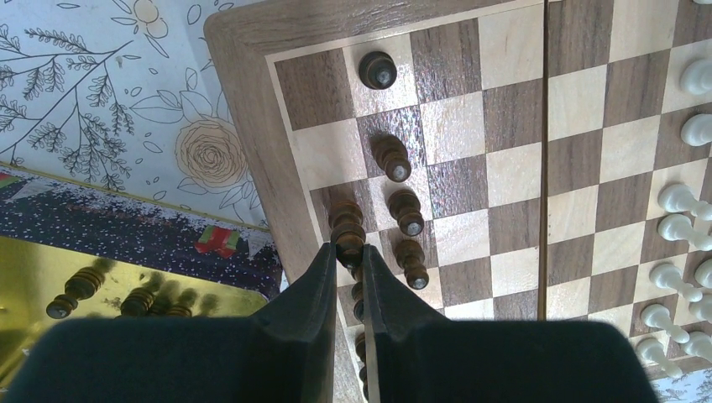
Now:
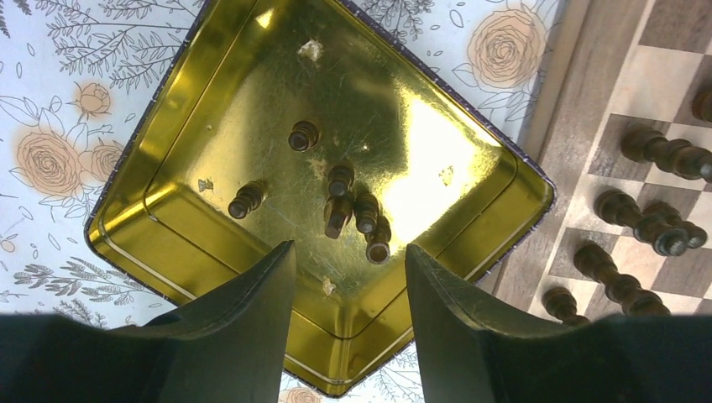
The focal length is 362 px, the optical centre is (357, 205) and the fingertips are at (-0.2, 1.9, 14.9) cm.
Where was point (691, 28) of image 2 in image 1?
[329, 102]
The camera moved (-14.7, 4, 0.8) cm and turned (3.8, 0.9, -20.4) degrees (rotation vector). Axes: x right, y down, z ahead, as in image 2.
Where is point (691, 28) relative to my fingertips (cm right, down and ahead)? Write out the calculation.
In image 1: (329, 102)
Lens distortion: small
With the camera's turn undone = (329, 102) rotated by (-3.8, -0.9, 20.4) degrees = (357, 123)
Shift in x = 357 − 691 = -334 px
Pixels from centre = 357 − 357 = 0 px
Depth = (focal length × move right − pixels from centre × move ahead) / shift = (362 × (-14.7) − 0 × 0.8) / (-334) = (-5321.4 − 0) / (-334) = -5321.4 / (-334) = 15.9 cm
Right of the camera ≈ 14.8 cm
Down from the camera ≈ -7.9 cm
From the fingertips = (right, down, depth) − fingertips = (14.8, -7.9, 15.9) − (-0.2, 1.9, 14.9) = (15.0, -9.8, 1.0) cm
Between the fingers? no
